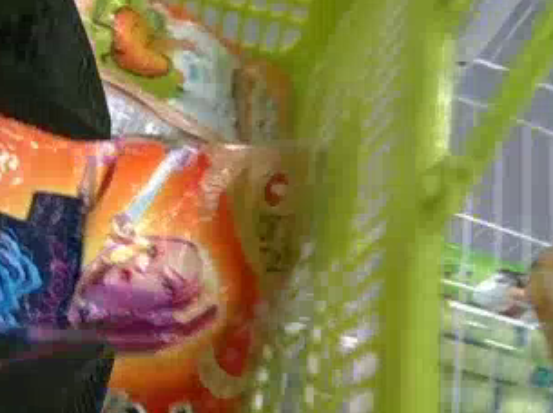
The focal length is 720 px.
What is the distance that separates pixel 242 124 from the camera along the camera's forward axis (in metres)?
0.345

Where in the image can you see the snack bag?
(191, 283)

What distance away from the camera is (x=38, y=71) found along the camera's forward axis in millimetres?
153

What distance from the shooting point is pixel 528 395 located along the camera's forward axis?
695 millimetres

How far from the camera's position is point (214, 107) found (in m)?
0.339
